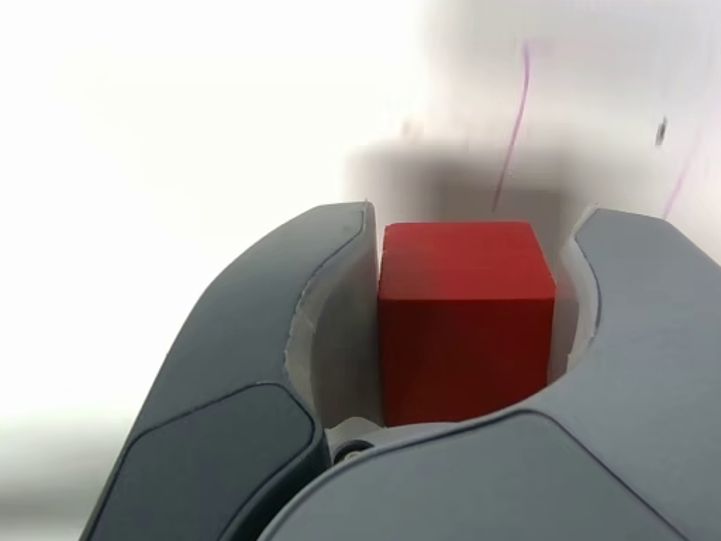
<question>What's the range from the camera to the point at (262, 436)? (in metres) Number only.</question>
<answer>0.070</answer>
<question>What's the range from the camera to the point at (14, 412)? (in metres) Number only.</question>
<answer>0.298</answer>
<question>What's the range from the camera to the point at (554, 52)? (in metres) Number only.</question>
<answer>0.175</answer>
